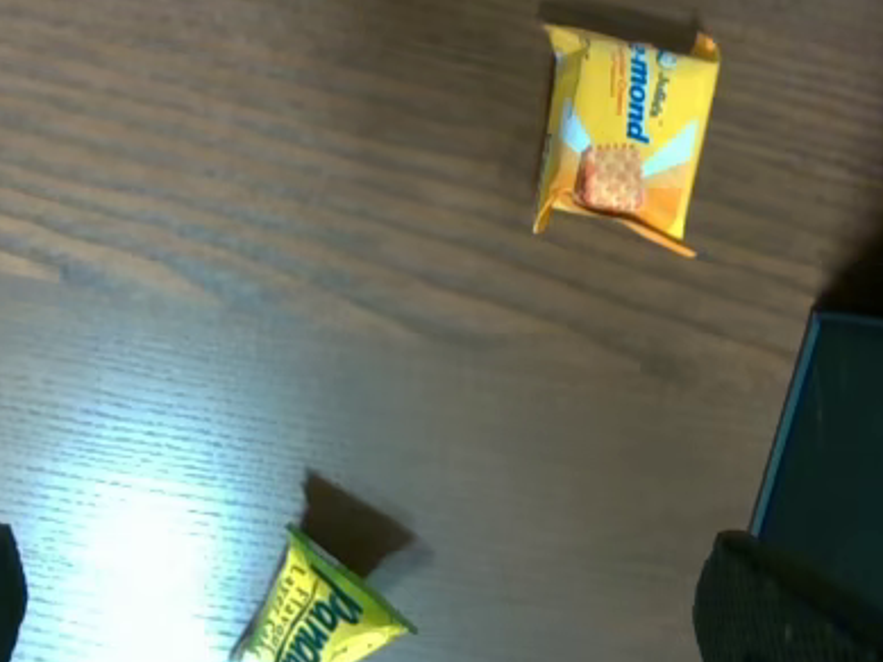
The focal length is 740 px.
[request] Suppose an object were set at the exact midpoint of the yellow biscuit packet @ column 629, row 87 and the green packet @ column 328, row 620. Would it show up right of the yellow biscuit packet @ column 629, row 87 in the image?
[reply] no
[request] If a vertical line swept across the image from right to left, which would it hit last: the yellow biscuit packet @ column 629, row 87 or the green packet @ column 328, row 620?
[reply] the green packet
